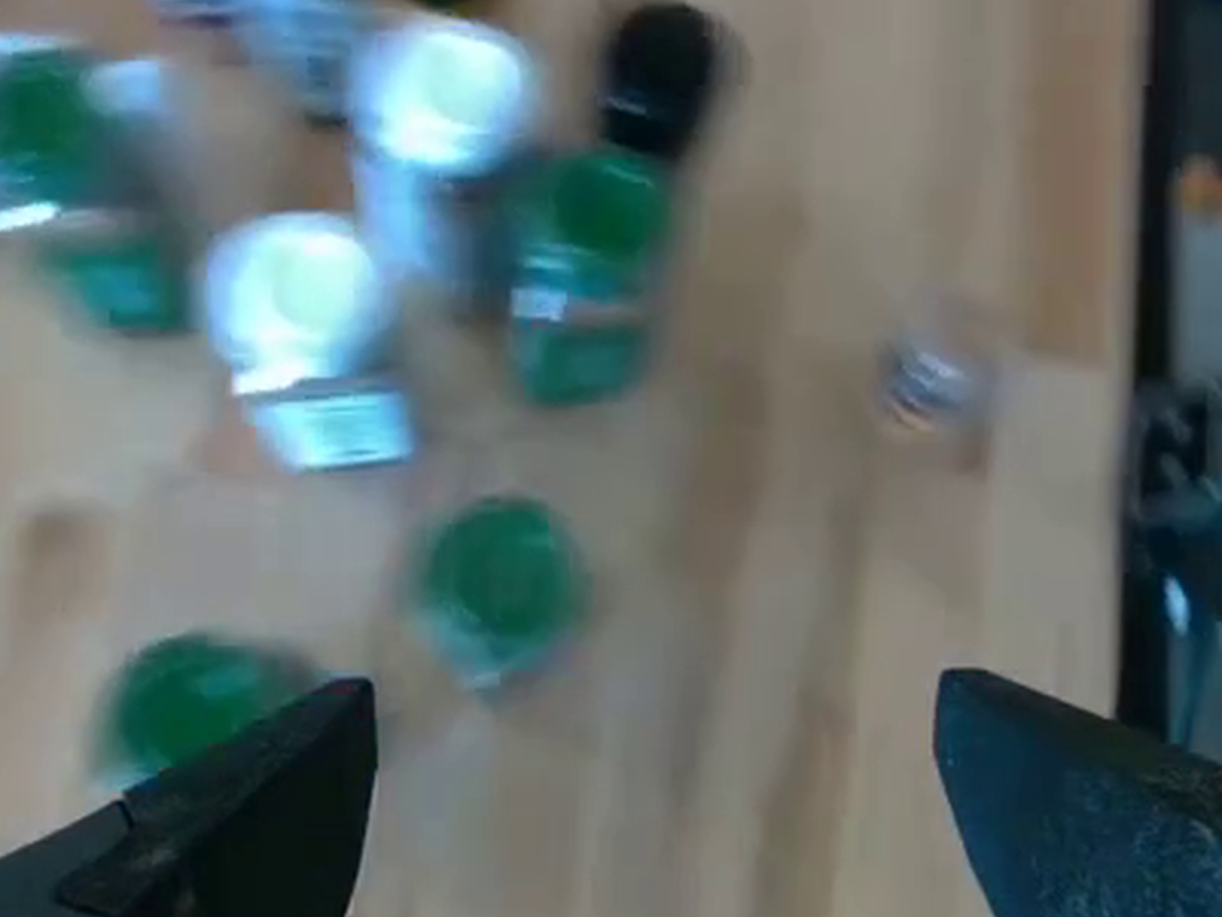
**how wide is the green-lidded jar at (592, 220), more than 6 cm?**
no

